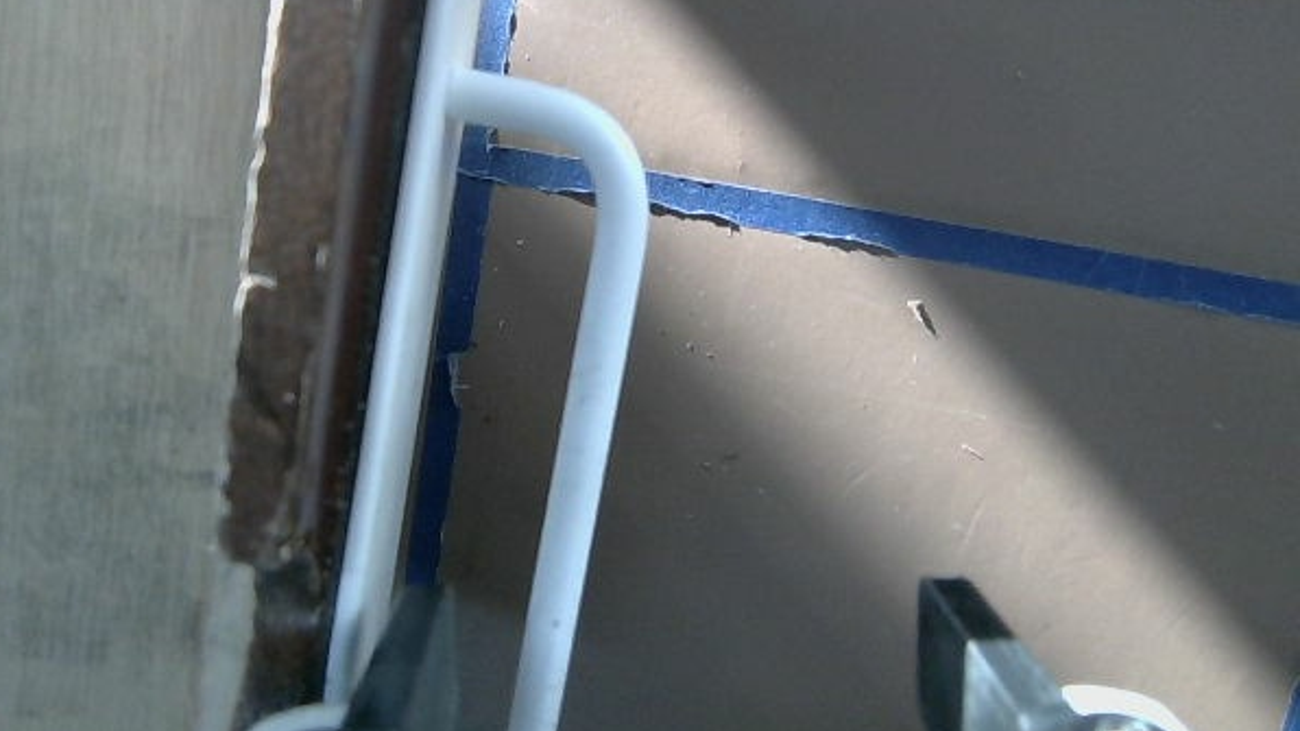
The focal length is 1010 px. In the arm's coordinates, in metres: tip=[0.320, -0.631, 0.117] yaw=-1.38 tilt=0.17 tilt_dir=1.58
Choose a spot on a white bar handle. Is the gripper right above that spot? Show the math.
White bar handle: at (581, 452)
Spot straight below the gripper: (725, 436)
Gap right in the image ≈ -0.012 m
Gap up in the image ≈ 0.031 m
Image right, in the arm's axes = (cos(yaw), sin(yaw)) = (cos(-1.38), sin(-1.38)) = (0.190, -0.982)
Image up, in the arm's axes = (-sin(yaw), cos(yaw)) = (0.982, 0.190)
Move = gap right × image right + gap up × image up = -0.012 × (0.190, -0.982) + 0.031 × (0.982, 0.190) = (0.028, 0.018) m
New position = tip + move = (0.320, -0.631) + (0.028, 0.018) = (0.348, -0.613) m
Distance to move = √(0.028² + 0.018²) = 0.033 m
Lined up (within 0.02 m)? 0.033 ≥ 0.02, so no
